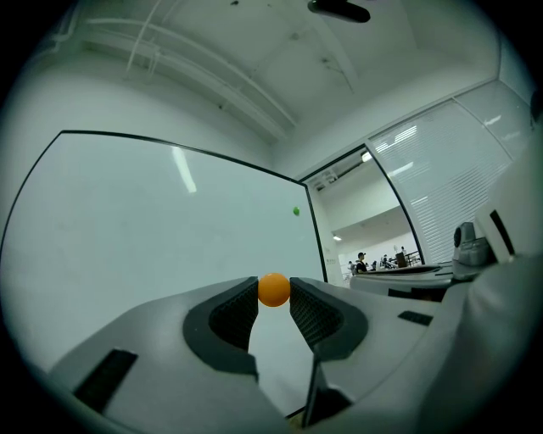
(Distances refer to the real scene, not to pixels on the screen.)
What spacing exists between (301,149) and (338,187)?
83.28 inches

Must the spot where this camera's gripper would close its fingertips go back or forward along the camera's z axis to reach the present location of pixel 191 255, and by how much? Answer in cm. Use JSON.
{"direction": "forward", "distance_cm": 14.3}

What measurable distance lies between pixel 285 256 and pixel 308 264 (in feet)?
0.316

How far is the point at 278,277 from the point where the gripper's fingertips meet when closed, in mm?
5

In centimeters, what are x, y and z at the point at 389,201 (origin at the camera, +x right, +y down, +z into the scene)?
(268.0, -34.2, 234.6)

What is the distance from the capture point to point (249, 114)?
1664 mm

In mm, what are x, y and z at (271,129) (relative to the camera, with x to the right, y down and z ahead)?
(-43, -1484, 1936)

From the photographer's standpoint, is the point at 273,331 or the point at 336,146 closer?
the point at 273,331

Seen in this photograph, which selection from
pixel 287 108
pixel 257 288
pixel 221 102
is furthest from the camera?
pixel 287 108

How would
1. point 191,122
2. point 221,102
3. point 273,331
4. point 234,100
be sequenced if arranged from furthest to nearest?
point 221,102 > point 234,100 > point 191,122 > point 273,331

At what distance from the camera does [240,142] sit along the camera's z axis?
1725 millimetres

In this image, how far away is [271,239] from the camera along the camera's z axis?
0.381m

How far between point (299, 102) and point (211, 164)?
237.7 centimetres

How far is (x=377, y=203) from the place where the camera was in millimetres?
2560

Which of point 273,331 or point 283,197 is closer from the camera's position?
point 273,331

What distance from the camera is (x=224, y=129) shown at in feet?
5.091

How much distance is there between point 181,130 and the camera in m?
1.026

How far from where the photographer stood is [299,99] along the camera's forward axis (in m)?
1.724

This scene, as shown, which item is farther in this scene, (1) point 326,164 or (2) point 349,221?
(2) point 349,221

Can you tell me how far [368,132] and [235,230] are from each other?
1668 mm

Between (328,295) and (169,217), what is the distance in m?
0.343

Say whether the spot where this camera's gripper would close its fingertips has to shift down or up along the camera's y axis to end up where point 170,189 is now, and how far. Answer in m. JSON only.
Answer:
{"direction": "up", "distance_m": 0.124}

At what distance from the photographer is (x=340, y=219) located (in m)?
3.133

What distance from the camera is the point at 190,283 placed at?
22.7cm

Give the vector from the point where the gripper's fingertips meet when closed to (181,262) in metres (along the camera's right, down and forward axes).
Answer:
(-0.208, 0.048, 0.126)

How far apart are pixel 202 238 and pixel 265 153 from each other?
2.211 meters

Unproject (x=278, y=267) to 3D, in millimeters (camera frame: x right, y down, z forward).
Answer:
(15, 148, 353)
